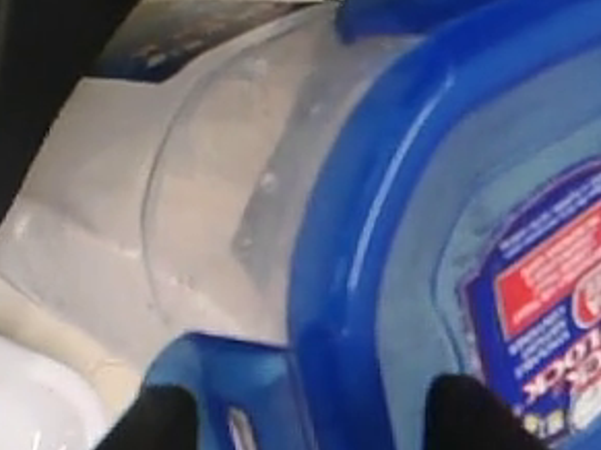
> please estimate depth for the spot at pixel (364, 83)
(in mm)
117
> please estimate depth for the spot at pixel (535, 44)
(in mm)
120
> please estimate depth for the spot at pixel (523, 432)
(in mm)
101
